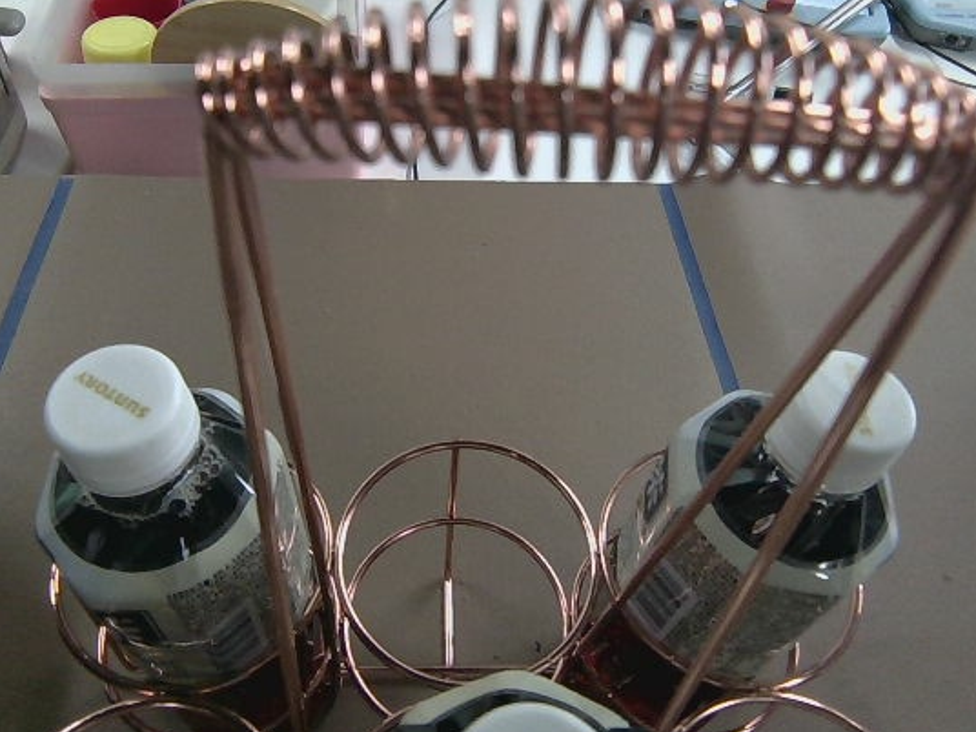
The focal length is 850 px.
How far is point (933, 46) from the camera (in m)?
0.932
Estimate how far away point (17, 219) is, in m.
0.525
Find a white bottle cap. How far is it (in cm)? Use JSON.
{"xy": [122, 419], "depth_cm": 18.7}
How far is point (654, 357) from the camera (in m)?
0.483
